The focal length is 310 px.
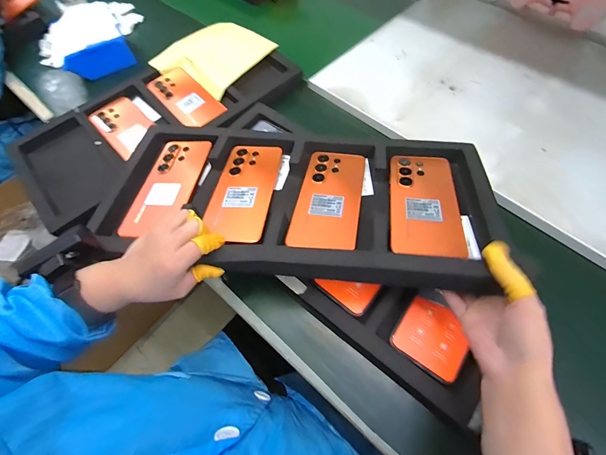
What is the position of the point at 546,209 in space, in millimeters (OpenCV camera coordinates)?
(342, -26, 428)

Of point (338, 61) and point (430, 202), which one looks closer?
point (430, 202)

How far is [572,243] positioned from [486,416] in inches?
10.81

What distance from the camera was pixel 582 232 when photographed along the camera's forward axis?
406mm

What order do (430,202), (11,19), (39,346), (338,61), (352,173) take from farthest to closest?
1. (11,19)
2. (338,61)
3. (352,173)
4. (430,202)
5. (39,346)

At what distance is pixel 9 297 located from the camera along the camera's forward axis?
292 millimetres

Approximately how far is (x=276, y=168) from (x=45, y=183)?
0.396 m

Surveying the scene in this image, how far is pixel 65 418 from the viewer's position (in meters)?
0.225

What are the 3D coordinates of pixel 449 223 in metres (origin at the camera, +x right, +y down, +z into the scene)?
(0.166, -0.005, 0.347)

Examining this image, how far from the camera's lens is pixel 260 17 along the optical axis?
738 millimetres

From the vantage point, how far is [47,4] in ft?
2.212

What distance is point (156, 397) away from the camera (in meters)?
0.279

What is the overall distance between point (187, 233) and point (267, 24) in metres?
0.666

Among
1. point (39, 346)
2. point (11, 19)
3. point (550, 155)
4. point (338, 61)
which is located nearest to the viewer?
point (39, 346)

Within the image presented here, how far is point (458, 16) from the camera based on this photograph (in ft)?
2.119

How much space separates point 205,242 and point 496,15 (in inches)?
31.44

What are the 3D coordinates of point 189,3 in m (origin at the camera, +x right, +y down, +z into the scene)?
(-0.315, -0.621, 0.823)

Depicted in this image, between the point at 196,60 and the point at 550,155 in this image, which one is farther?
the point at 196,60

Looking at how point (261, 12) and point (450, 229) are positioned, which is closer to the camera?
point (450, 229)

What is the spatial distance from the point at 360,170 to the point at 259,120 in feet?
0.688

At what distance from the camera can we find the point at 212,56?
590 millimetres

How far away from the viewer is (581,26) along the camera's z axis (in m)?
0.593

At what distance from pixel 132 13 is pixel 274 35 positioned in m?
0.339
